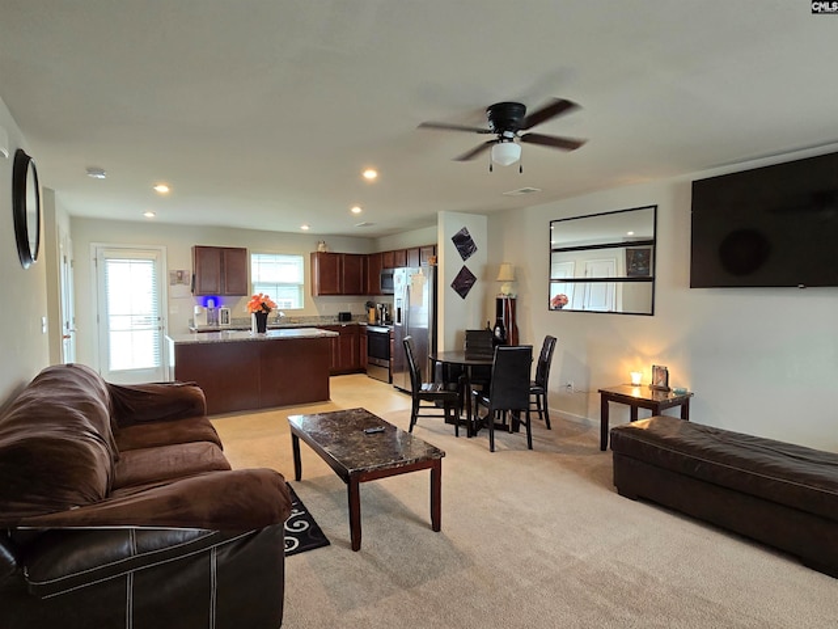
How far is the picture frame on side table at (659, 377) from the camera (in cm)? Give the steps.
Edge pixels: (660, 365), (660, 390)
True size ≈ 22.6 cm
Apparent size = 390 - 365 = 25 px
Focal length ≈ 470 px
Depth = focal length × true size / apparent size = 470 × 22.6 / 25 = 424.9 cm
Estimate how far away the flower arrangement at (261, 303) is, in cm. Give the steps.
Edge pixels: (246, 305), (277, 305)
True size ≈ 38.3 cm
Apparent size = 277 - 246 = 31 px
Depth = focal length × true size / apparent size = 470 × 38.3 / 31 = 580.7 cm
